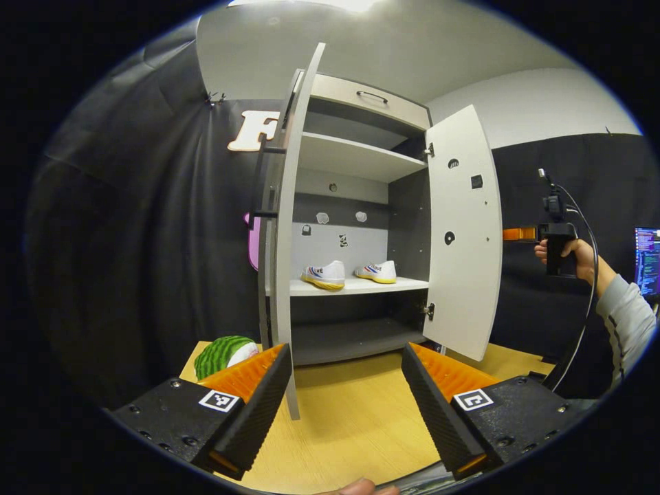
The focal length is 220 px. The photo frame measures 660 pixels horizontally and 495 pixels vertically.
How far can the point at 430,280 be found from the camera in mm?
596

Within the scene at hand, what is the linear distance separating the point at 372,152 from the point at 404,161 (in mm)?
117

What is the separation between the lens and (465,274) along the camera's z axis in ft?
1.557

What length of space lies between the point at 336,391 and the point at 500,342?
1.178 metres

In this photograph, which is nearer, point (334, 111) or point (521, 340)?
point (334, 111)

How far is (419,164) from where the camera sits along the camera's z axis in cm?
62.9

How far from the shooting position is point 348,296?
788mm

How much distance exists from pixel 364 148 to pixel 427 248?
0.391 metres

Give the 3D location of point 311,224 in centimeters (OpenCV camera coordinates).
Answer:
(-6.7, -9.1, 76.1)

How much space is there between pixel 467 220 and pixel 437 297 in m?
0.261

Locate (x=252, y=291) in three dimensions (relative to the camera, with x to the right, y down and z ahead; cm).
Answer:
(-32.6, 20.5, 86.3)

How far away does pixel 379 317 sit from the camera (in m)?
0.767

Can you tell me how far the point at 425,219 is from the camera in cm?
64.1

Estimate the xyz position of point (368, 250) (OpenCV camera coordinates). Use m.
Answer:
(0.148, 0.014, 0.842)

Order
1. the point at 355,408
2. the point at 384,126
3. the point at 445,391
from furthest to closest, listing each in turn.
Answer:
the point at 384,126 → the point at 355,408 → the point at 445,391

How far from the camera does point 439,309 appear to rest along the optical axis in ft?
1.791

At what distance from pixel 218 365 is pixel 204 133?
3.452 ft

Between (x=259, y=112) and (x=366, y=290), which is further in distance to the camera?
(x=259, y=112)

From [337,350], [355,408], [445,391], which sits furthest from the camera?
[337,350]

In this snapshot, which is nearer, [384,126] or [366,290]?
[366,290]

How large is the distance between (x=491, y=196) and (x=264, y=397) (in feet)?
1.872

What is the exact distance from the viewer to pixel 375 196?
83.9 centimetres

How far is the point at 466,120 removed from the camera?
0.442m
